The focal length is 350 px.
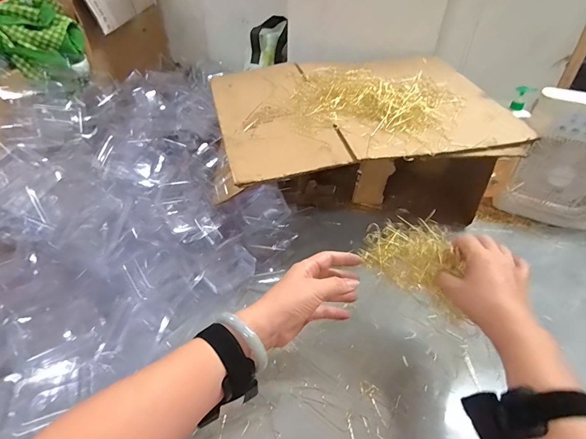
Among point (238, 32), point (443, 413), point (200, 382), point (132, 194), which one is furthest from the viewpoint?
point (238, 32)

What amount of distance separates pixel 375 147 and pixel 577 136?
1.457 ft

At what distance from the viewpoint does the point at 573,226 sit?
0.765 meters

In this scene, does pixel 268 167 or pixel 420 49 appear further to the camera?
pixel 420 49

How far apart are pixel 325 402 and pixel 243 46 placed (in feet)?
2.969

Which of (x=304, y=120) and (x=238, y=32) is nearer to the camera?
(x=304, y=120)

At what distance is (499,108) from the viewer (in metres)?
0.659

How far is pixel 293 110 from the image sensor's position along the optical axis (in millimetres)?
608

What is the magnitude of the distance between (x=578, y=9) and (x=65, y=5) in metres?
1.147

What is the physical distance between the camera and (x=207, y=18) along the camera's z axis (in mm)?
951

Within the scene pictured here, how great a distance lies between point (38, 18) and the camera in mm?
576

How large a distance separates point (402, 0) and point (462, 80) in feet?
0.753

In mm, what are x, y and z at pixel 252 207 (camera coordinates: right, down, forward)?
(-75, -23, 653)

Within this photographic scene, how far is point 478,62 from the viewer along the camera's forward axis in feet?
3.152

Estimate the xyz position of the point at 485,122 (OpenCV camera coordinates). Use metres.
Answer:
(0.341, -0.173, 0.625)

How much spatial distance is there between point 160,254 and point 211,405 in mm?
275

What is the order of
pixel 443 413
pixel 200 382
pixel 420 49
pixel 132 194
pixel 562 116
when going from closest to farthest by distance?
pixel 200 382 → pixel 443 413 → pixel 132 194 → pixel 562 116 → pixel 420 49

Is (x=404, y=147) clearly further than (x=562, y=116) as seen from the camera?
No

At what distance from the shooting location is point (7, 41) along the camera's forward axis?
22.02 inches

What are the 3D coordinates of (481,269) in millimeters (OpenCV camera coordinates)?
(197, 52, 368)

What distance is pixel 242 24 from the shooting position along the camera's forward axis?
947mm

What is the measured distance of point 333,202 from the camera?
31.31 inches

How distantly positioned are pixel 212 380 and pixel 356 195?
1.760ft
